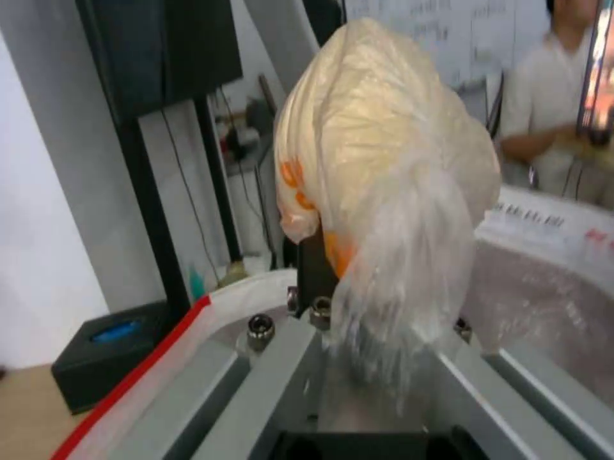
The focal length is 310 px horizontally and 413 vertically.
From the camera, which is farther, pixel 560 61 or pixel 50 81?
pixel 560 61

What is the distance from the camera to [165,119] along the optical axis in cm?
105.8

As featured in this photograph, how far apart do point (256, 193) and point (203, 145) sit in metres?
0.53

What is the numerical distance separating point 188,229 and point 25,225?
515 millimetres

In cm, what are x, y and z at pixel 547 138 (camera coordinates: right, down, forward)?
(106.3, -30.0, 137.5)

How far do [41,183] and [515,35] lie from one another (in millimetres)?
3027

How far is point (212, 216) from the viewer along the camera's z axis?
1387mm

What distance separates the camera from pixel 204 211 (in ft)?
4.31

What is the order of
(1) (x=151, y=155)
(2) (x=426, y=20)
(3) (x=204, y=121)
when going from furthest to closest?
1. (2) (x=426, y=20)
2. (3) (x=204, y=121)
3. (1) (x=151, y=155)

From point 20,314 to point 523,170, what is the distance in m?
1.92

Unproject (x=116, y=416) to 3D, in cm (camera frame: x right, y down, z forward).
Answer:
(-12.7, 9.3, 20.5)

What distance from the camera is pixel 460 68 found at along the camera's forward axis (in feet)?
8.19

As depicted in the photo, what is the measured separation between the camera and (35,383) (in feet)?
2.46

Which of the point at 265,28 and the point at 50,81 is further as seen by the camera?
the point at 265,28

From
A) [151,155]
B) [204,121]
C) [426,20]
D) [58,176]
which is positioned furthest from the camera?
[426,20]

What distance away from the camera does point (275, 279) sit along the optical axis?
296 millimetres

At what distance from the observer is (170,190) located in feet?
3.49

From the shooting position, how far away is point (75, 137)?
0.70m

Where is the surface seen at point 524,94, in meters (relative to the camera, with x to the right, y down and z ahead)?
(1.062, -0.492, 1.524)

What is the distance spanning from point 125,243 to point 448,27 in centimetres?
254.1

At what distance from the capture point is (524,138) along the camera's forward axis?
4.767 feet

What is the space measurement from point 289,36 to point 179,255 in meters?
0.88

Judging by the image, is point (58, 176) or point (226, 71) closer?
point (58, 176)
